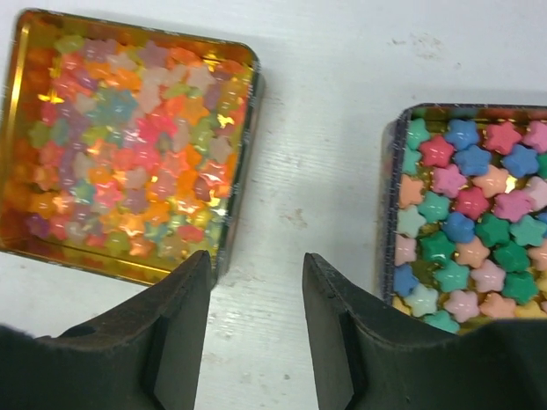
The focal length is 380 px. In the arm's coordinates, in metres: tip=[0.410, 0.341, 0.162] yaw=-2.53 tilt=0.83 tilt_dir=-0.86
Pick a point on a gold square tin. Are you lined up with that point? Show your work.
Gold square tin: pixel (44, 25)
Where the gripper would land if lowered vertically: (277, 225)
Offset right in the image ≈ -0.164 m
Offset up in the image ≈ 0.143 m
Image right, in the arm's axes = (cos(yaw), sin(yaw)) = (cos(-2.53), sin(-2.53)) = (-0.819, -0.574)
Image up, in the arm's axes = (-sin(yaw), cos(yaw)) = (0.574, -0.819)
Move = offset right * image right + offset up * image up = -0.164 * (-0.819, -0.574) + 0.143 * (0.574, -0.819) = (0.216, -0.023) m
Goal = tip + move = (0.410, 0.341) + (0.216, -0.023) = (0.626, 0.318) m
Distance to move = sqrt(0.216^2 + (-0.023)^2) = 0.217 m
Lined up (within 0.02 m)? 0.217 >= 0.02, so no
